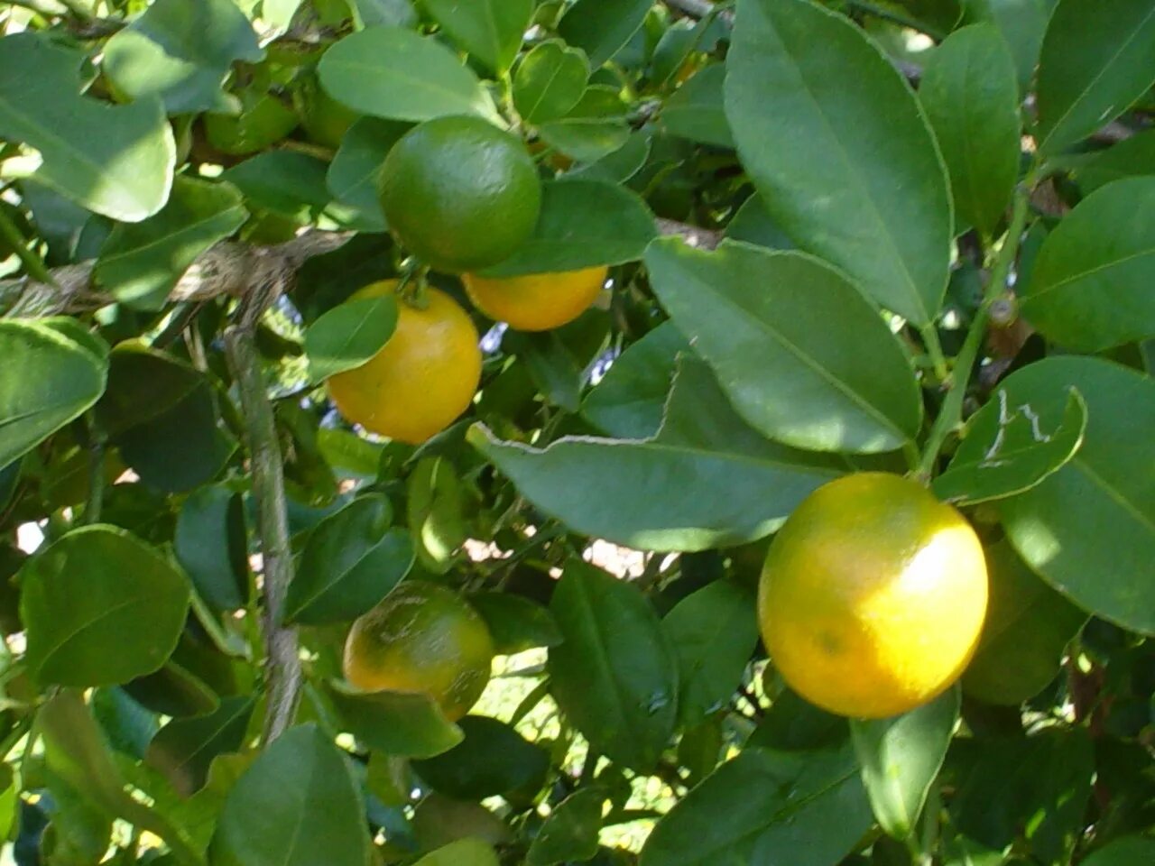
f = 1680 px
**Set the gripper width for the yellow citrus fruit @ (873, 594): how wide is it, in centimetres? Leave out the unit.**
4.0

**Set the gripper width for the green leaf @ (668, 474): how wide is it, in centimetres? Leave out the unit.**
3.4

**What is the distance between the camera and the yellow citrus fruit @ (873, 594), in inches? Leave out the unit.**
11.7

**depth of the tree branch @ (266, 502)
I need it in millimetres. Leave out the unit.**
352

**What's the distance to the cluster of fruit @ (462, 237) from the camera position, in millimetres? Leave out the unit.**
341

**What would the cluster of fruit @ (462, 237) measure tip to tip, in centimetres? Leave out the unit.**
7.1

